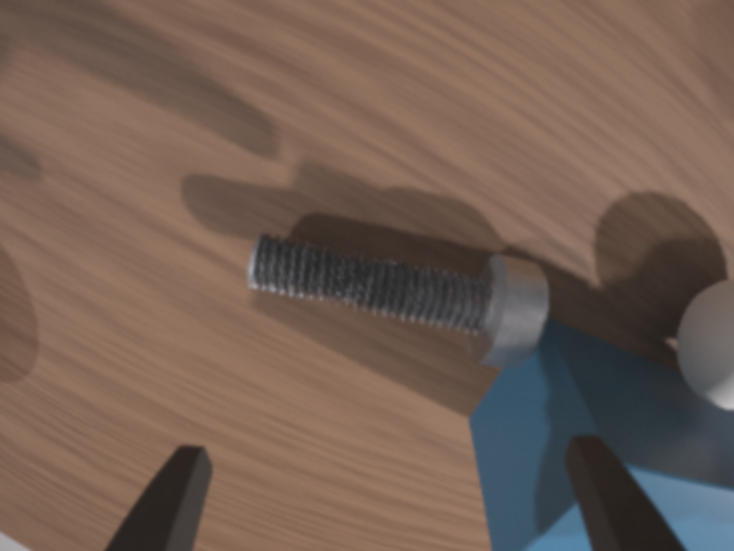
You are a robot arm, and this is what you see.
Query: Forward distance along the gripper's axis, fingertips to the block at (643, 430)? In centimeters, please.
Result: 1.3 cm.
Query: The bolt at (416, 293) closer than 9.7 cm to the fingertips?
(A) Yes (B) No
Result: (A) Yes
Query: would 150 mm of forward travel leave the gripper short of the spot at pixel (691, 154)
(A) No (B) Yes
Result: (A) No
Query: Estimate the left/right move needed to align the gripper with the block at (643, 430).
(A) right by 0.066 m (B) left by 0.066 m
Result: (A) right by 0.066 m
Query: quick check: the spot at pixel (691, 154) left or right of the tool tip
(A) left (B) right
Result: (B) right
